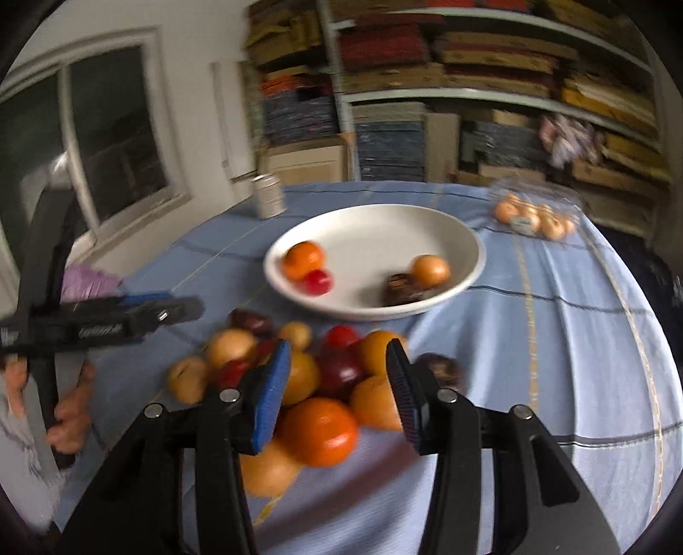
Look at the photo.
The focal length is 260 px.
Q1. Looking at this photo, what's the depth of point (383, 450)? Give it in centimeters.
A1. Roughly 14.3 cm.

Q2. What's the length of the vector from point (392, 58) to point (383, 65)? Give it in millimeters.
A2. Roughly 79 mm.

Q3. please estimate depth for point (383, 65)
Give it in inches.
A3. Roughly 37.4 in.

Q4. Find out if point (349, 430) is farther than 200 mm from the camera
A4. No.

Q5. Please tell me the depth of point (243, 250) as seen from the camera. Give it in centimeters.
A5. Roughly 42.0 cm.

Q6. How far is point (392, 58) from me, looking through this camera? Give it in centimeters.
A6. Roughly 87.8 cm.

